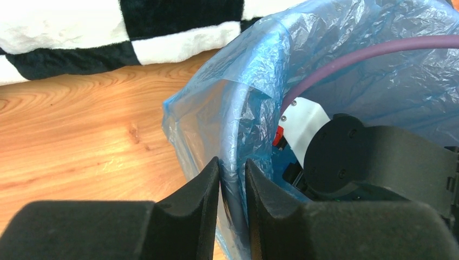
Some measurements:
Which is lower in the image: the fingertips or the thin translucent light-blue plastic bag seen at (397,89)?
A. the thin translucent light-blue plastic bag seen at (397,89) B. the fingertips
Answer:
B
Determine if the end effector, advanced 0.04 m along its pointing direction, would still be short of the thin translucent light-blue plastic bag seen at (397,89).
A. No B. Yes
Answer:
B
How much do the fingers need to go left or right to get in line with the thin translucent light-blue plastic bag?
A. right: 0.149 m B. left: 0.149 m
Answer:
A
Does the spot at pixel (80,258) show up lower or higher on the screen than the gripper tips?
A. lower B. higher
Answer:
A
